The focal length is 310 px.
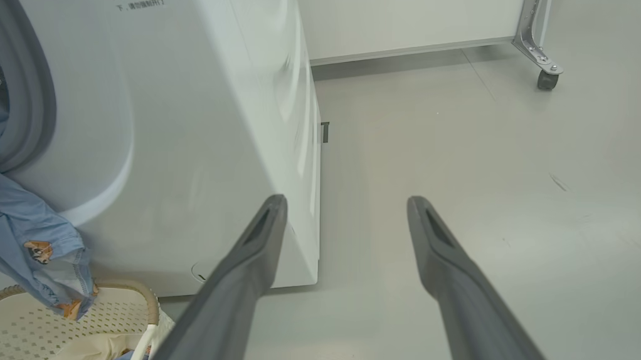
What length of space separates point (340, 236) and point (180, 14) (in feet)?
1.46

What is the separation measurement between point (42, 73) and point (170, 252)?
0.24m

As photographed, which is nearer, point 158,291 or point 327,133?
point 158,291

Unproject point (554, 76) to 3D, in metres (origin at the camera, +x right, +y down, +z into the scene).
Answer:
(0.589, -0.262, 0.736)

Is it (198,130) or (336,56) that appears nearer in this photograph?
(198,130)

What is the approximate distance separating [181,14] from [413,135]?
2.020 ft

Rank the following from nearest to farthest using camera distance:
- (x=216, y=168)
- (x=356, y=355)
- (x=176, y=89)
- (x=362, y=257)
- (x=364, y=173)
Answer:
(x=176, y=89) < (x=216, y=168) < (x=356, y=355) < (x=362, y=257) < (x=364, y=173)

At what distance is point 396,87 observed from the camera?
86.8 centimetres

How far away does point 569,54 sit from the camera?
0.87 metres

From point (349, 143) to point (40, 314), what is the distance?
62.3cm

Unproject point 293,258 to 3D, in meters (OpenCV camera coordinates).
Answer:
(-0.037, 0.106, 0.417)

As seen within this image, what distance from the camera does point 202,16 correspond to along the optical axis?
0.618 ft

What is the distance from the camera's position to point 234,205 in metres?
0.33

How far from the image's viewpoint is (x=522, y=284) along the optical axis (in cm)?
45.6

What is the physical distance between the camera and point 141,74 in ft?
0.70

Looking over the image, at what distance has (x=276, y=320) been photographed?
476 millimetres

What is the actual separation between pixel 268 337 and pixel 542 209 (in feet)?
1.70

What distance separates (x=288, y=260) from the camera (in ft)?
1.37

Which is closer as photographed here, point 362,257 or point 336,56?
point 362,257

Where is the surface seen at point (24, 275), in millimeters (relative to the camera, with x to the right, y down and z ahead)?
(-312, 101, 323)

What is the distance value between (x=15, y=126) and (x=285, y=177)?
24.3cm

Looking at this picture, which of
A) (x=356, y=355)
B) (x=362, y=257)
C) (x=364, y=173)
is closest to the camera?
(x=356, y=355)

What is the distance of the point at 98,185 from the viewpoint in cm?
31.7
